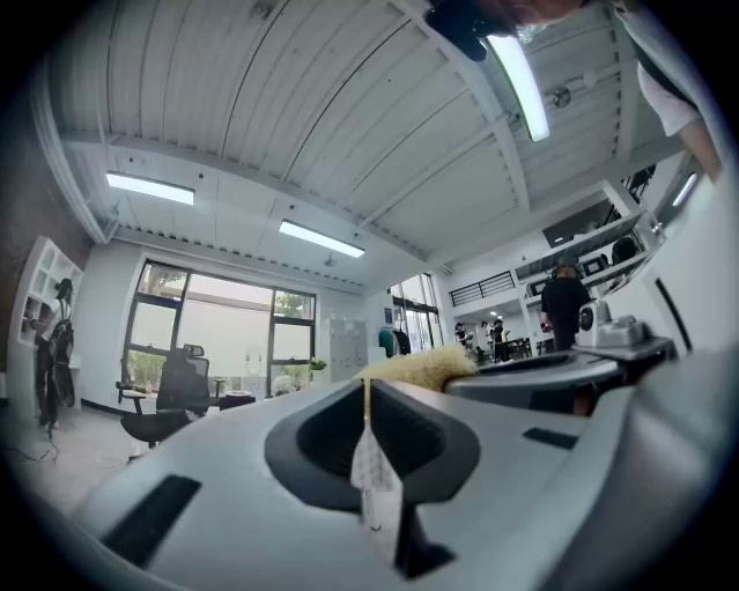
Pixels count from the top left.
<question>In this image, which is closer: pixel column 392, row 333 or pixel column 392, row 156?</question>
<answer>Between pixel column 392, row 333 and pixel column 392, row 156, the one closer to the camera is pixel column 392, row 156.</answer>
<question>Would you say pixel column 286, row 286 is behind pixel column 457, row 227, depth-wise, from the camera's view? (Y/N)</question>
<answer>Y</answer>
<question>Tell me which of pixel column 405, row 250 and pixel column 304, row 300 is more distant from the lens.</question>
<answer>In terms of distance to the camera, between pixel column 405, row 250 and pixel column 304, row 300 the larger belongs to pixel column 304, row 300.</answer>
